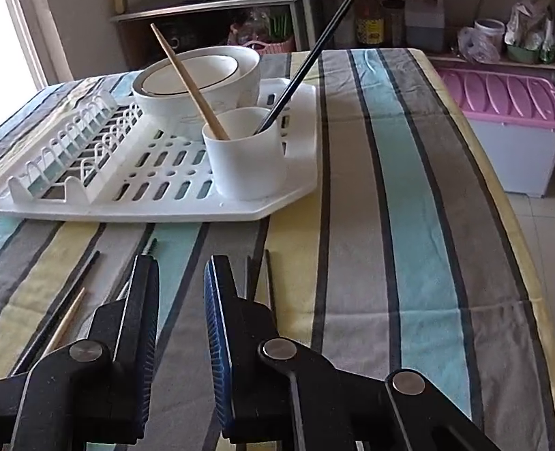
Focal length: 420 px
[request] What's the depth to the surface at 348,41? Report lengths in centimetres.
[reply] 151 cm
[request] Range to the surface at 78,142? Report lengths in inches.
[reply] 20 in
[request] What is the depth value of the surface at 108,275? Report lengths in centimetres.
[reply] 32 cm
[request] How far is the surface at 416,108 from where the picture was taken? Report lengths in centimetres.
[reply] 49 cm
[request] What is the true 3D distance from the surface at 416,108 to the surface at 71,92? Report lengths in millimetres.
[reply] 600 mm
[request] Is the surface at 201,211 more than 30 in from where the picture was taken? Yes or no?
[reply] no
